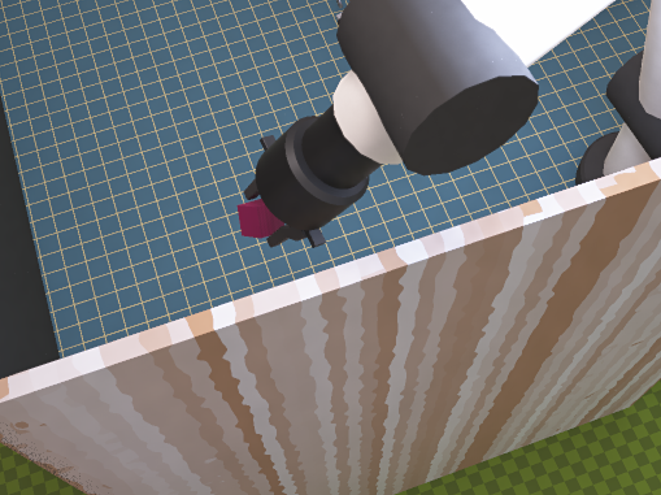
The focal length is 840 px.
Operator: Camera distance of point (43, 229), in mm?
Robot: 1096 millimeters, roughly.
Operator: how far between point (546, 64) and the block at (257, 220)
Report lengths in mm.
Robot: Close to 619 millimeters.
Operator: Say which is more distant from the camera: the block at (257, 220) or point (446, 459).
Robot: Point (446, 459) is the farther one.
